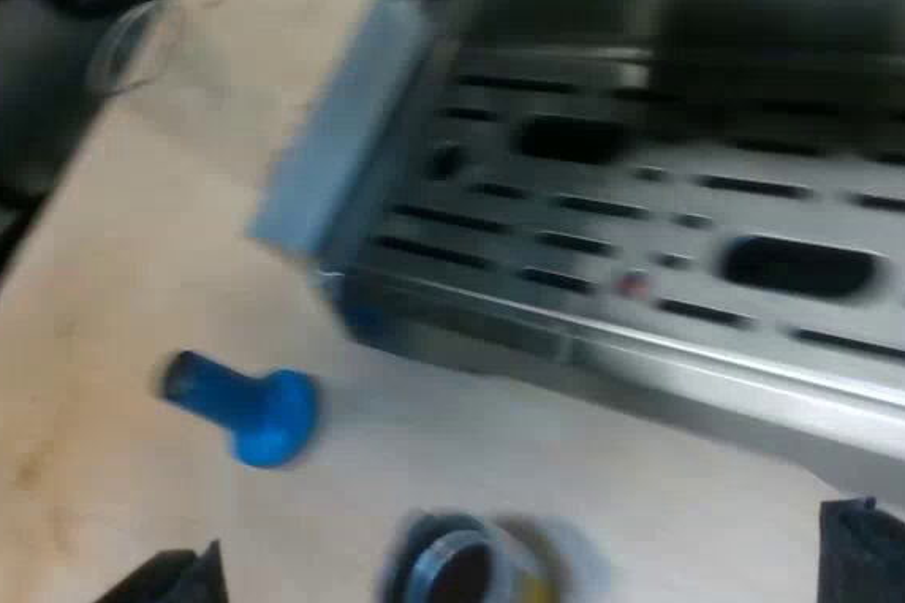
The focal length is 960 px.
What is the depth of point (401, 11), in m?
0.47
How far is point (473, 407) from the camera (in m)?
0.43
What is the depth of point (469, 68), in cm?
42.2
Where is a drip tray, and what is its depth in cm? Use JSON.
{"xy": [722, 189], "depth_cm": 33.6}
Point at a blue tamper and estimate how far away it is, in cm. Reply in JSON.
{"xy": [247, 404], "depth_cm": 45.4}
